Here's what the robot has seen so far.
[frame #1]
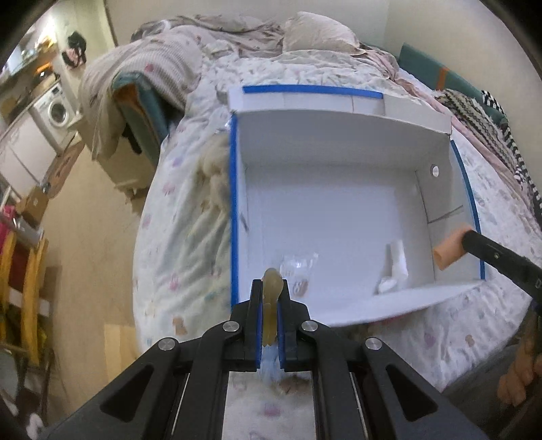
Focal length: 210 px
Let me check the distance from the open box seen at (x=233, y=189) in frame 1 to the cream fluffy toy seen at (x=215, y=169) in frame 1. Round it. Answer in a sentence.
The direct distance between the open box seen at (x=233, y=189) in frame 1 and the cream fluffy toy seen at (x=215, y=169) in frame 1 works out to 14 cm.
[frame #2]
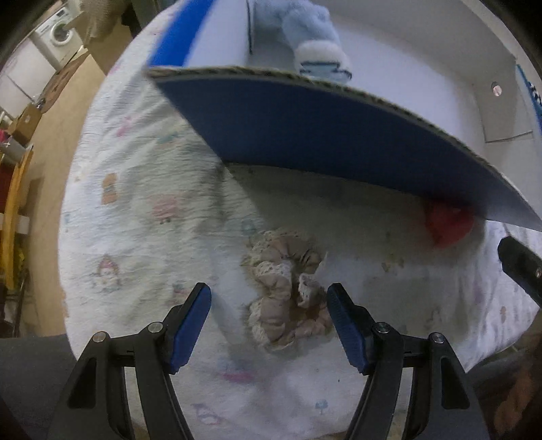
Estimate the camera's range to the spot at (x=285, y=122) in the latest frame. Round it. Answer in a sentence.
The z-distance from the camera to the spot at (x=285, y=122) in the latest frame is 6 cm.
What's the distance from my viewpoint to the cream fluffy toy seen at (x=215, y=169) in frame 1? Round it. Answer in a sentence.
The cream fluffy toy seen at (x=215, y=169) in frame 1 is at a depth of 31 cm.
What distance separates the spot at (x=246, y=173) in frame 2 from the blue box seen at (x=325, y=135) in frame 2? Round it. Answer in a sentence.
The actual distance between the spot at (x=246, y=173) in frame 2 and the blue box seen at (x=325, y=135) in frame 2 is close to 9 cm.
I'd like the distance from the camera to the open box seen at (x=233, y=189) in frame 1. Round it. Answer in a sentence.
The image puts the open box seen at (x=233, y=189) in frame 1 at a depth of 19 cm.
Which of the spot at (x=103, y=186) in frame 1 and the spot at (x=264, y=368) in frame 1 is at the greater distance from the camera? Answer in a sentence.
Checking the spot at (x=103, y=186) in frame 1 against the spot at (x=264, y=368) in frame 1, the farther from the camera turns out to be the spot at (x=103, y=186) in frame 1.
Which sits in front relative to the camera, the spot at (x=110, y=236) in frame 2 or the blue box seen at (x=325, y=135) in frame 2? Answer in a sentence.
Of the spot at (x=110, y=236) in frame 2 and the blue box seen at (x=325, y=135) in frame 2, nearest the camera position is the blue box seen at (x=325, y=135) in frame 2.
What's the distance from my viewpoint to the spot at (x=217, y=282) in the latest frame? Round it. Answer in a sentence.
The range from the camera to the spot at (x=217, y=282) in the latest frame is 13 cm.
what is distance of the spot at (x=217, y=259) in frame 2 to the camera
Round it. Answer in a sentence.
The spot at (x=217, y=259) in frame 2 appears at a camera distance of 13 cm.
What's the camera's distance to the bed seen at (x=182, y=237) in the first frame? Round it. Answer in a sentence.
Relative to the camera, the bed seen at (x=182, y=237) in the first frame sits at a depth of 32 cm.
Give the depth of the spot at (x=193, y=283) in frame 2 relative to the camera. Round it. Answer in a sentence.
Looking through the camera, the spot at (x=193, y=283) in frame 2 is about 13 cm away.
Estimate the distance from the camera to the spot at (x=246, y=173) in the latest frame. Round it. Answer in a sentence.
The camera's distance to the spot at (x=246, y=173) in the latest frame comes out to 14 cm.
